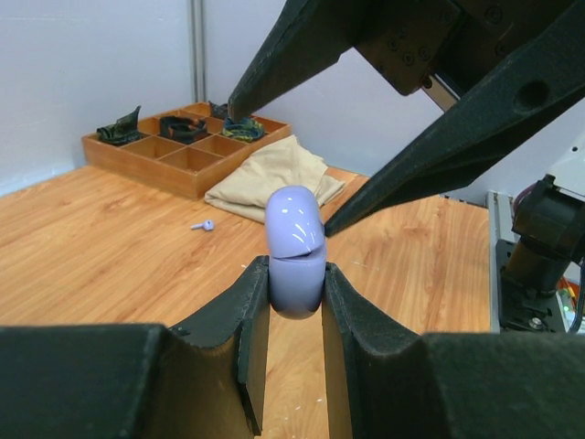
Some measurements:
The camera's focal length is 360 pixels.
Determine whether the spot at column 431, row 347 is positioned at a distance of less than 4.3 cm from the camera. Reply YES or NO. YES
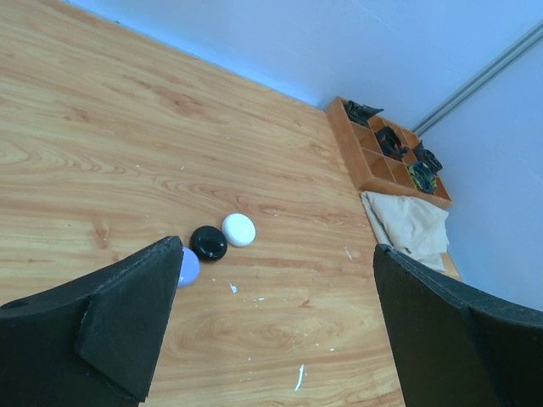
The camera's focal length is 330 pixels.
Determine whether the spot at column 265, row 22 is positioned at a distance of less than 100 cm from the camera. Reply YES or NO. YES
